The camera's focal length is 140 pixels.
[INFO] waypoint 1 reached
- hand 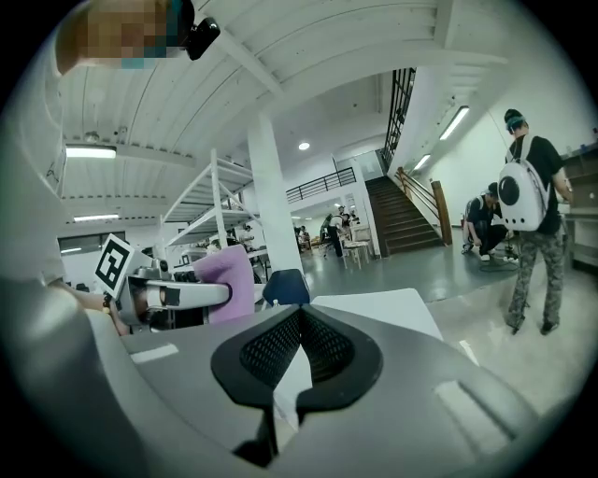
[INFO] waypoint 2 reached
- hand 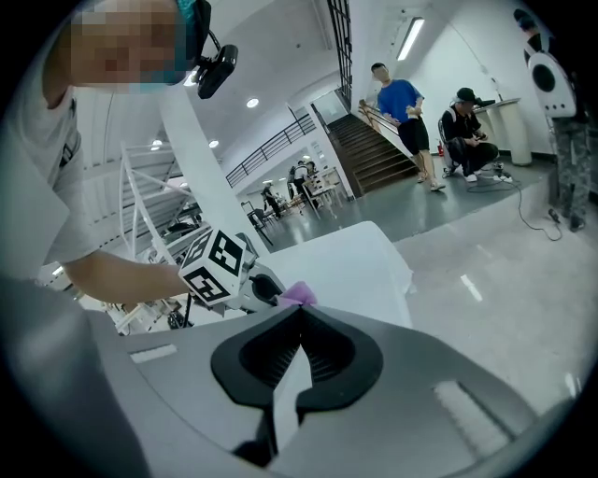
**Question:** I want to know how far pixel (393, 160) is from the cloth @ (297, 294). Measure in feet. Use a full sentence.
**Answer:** The distance from pixel (393, 160) to the cloth @ (297, 294) is 11.1 ft.

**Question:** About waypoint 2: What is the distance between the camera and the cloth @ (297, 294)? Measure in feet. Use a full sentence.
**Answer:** The cloth @ (297, 294) lies at roughly 0.8 ft from the camera.

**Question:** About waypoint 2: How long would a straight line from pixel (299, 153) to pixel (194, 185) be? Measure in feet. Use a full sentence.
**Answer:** Pixel (194, 185) lies at a distance from pixel (299, 153) of about 19.7 ft.

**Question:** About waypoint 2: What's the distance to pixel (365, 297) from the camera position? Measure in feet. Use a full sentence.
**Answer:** Pixel (365, 297) appears at a camera distance of 0.7 ft.

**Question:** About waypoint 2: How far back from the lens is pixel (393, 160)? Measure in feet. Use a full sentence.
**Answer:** Relative to the camera, pixel (393, 160) sits at a depth of 8.1 ft.

